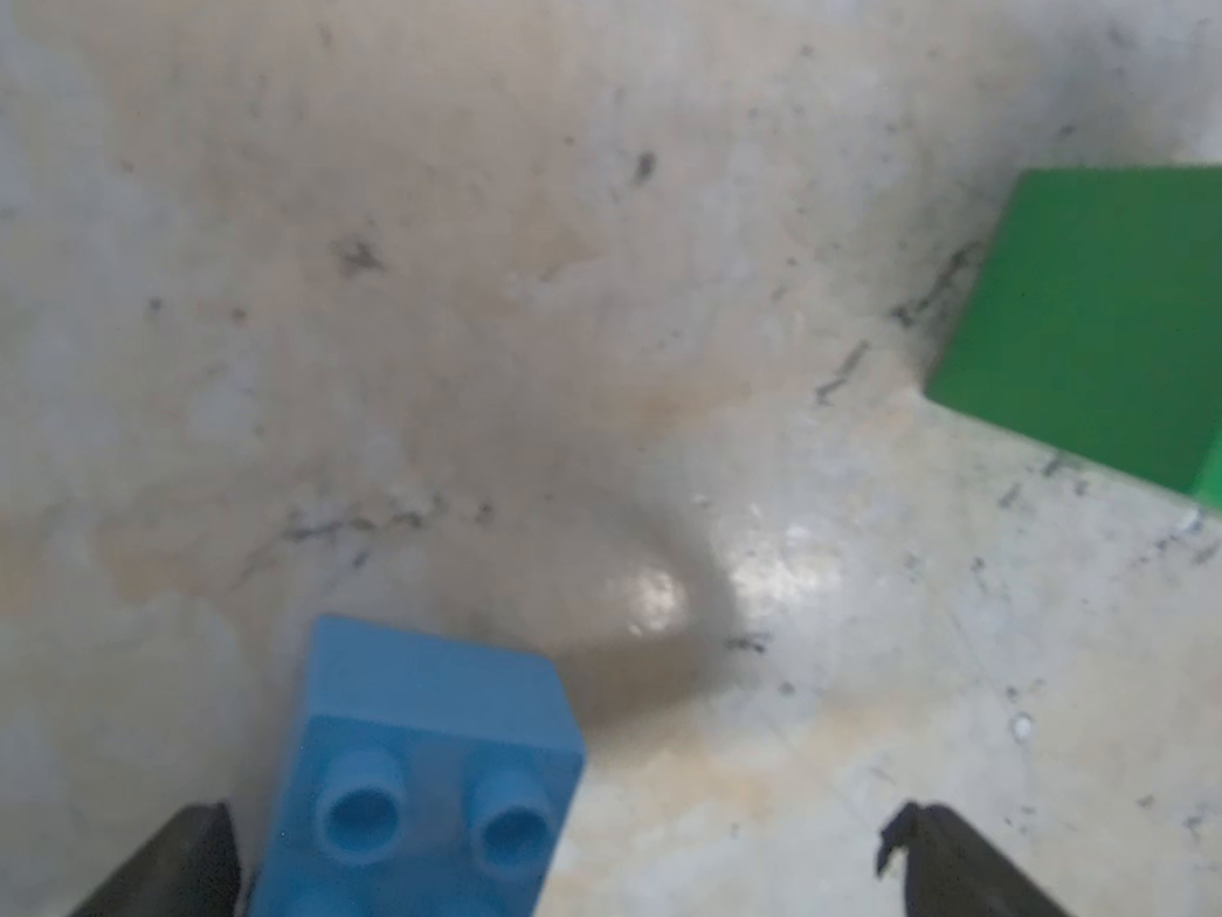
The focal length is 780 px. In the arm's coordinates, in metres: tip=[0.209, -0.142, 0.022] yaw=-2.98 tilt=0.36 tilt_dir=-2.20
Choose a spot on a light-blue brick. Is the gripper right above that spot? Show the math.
Light-blue brick: pixel (415, 859)
Where the gripper would land: (544, 829)
Error right in the image ≈ -0.016 m
Error up in the image ≈ 0.006 m (measured in the arm's xy plane; from this camera angle, the point appears below the landing spot)
Image right, in the arm's axes = (cos(yaw), sin(yaw)) = (cos(-2.98), sin(-2.98)) = (-0.987, -0.161)
Image up, in the arm's axes = (-sin(yaw), cos(yaw)) = (0.161, -0.987)
Move = error right × image right + error up × image up = -0.016 × (-0.987, -0.161) + 0.006 × (0.161, -0.987) = (0.017, -0.003) m
Goal = tip + move = (0.209, -0.142) + (0.017, -0.003) = (0.226, -0.145) m
Distance to move = √(0.017² + (-0.003)²) = 0.017 m
Lined up (within 0.02 m)? 0.017 < 0.02, so yes
